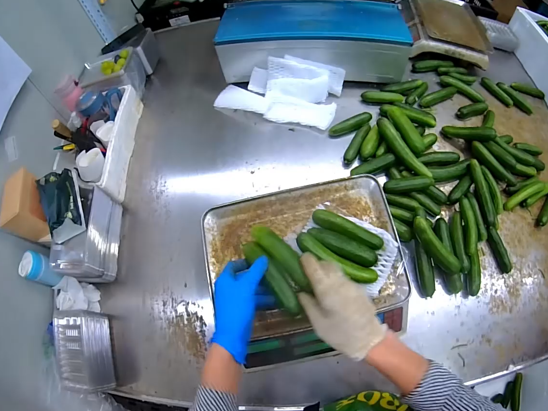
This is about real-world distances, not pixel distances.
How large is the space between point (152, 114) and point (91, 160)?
11.60 inches

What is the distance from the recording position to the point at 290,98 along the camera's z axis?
73.4 centimetres

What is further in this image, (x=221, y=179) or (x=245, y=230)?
(x=221, y=179)

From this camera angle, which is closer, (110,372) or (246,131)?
(110,372)

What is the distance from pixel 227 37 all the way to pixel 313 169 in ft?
1.326

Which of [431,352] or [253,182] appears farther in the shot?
[253,182]

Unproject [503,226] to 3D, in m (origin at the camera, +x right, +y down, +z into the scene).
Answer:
(0.567, 0.042, 0.574)

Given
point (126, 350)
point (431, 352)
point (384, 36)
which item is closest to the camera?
point (431, 352)

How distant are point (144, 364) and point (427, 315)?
2.069ft

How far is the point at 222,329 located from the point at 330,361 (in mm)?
283

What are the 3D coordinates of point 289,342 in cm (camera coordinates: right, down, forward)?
(2.5, 23.9, 48.0)

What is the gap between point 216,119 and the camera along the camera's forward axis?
0.781m

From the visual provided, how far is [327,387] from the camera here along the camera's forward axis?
49.7cm

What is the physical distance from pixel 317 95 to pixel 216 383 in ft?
2.259

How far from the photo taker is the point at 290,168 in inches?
26.91

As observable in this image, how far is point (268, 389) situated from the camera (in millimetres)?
525

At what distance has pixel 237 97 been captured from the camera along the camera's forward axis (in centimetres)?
76.4

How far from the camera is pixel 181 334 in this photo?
56.1 cm

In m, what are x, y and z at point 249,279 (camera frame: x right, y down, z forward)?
(-0.033, 0.097, 0.379)

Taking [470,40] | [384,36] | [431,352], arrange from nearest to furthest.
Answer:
[431,352] < [384,36] < [470,40]

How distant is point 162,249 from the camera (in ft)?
2.127

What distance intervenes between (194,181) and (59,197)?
0.330 meters

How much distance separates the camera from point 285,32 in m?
0.648
